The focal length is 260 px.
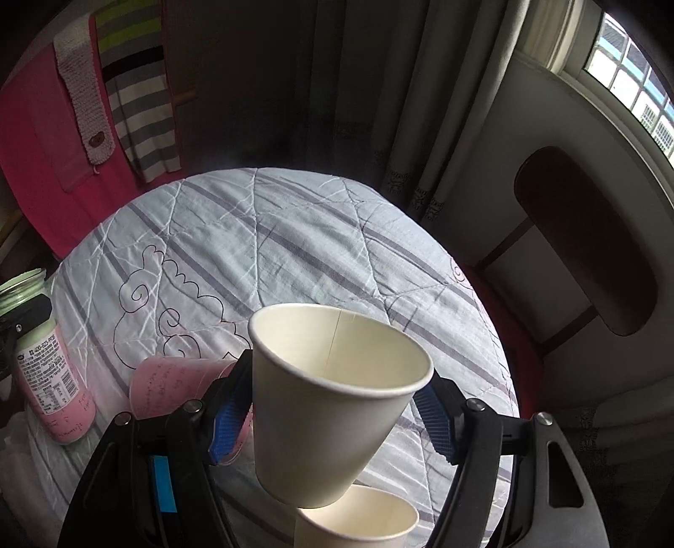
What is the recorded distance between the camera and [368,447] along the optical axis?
3.30 inches

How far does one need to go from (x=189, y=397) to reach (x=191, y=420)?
0.191 feet

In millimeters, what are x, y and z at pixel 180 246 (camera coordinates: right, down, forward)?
(-143, -40, 213)

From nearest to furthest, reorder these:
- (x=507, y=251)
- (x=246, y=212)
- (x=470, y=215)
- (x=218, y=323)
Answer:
(x=218, y=323) → (x=246, y=212) → (x=507, y=251) → (x=470, y=215)

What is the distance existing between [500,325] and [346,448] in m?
0.580

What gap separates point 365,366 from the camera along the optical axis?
0.123 meters

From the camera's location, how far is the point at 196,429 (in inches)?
2.52

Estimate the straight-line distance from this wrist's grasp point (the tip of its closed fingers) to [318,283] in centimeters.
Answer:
8.8

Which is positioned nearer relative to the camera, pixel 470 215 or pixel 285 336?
pixel 285 336

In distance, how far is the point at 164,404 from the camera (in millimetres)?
110

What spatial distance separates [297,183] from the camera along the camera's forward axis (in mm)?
257

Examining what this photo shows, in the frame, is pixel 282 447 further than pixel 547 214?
No

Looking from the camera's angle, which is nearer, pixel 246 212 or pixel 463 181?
pixel 246 212

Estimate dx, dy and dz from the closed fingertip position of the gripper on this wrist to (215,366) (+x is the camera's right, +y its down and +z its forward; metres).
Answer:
(-0.066, 0.007, 0.001)

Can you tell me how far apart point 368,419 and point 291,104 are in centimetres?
115.5

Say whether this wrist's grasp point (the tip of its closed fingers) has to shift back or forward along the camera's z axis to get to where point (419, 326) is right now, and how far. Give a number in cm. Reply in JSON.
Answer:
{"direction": "forward", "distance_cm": 6.7}

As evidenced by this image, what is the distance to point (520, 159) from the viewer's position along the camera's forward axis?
1.367ft

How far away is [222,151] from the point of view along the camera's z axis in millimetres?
968

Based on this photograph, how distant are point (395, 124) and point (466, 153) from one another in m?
0.219

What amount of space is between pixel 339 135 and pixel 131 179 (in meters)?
0.770

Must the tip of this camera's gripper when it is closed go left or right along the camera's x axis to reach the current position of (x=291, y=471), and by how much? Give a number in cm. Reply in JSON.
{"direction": "left", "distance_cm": 1.7}

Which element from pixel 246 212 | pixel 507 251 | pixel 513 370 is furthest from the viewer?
pixel 507 251

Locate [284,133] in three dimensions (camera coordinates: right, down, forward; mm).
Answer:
(-235, -763, 1096)

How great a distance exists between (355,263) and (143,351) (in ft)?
0.643

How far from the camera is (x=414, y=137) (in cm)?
54.7

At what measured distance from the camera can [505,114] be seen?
1.254 feet

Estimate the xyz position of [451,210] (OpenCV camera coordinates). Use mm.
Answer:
(344, -223, 665)
